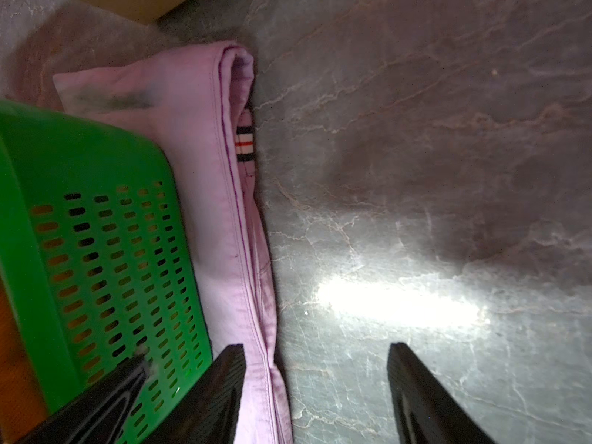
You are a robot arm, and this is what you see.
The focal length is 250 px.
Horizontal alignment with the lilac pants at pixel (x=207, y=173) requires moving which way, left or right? left
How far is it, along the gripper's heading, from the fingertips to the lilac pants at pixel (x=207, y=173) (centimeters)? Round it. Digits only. 8
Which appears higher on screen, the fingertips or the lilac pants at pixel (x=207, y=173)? the lilac pants at pixel (x=207, y=173)
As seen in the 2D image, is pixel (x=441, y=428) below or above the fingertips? below
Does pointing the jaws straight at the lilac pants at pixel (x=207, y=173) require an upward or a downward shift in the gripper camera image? up
